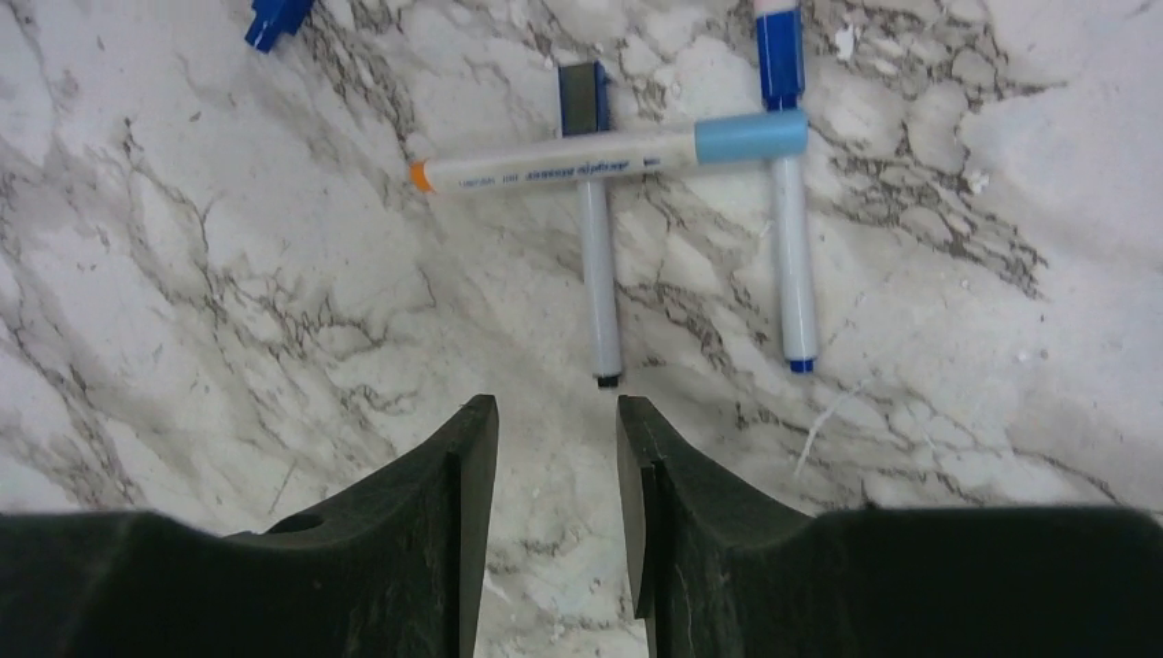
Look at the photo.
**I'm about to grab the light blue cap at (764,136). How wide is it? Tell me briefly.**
About 1.2 centimetres, judging by the image.

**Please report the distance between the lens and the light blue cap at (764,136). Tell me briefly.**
That's 16.3 centimetres.

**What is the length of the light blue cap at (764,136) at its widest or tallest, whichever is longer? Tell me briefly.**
It's about 3.0 centimetres long.

